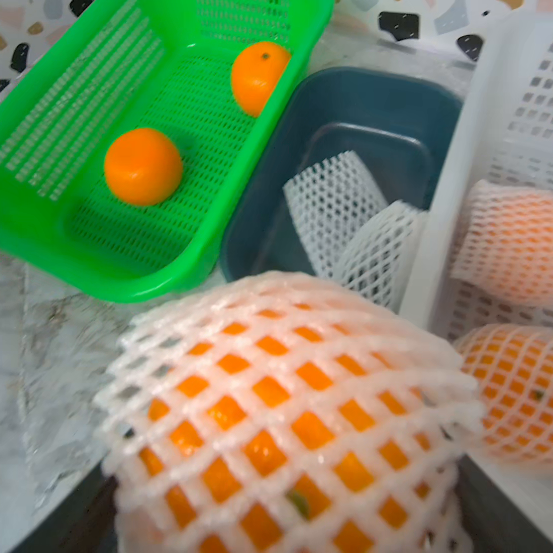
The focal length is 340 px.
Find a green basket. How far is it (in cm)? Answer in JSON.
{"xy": [136, 67], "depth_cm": 42.7}
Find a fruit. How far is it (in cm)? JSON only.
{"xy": [537, 390], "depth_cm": 19.8}
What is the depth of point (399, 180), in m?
0.347
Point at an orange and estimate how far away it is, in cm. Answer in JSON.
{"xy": [143, 162], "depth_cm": 32.5}
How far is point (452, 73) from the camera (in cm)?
40.1
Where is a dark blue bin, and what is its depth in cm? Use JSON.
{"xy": [382, 116], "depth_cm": 35.9}
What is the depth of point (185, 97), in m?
0.432
